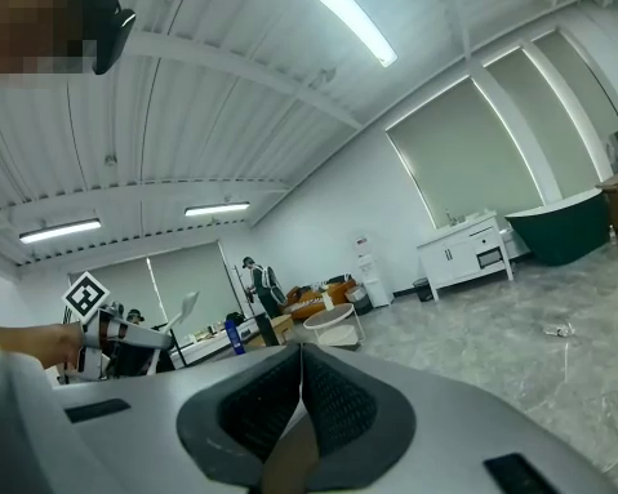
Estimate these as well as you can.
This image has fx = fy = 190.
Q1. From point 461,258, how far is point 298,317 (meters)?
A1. 3.11 m

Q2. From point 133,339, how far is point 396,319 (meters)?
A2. 2.63 m

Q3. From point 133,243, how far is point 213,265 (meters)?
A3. 1.93 m

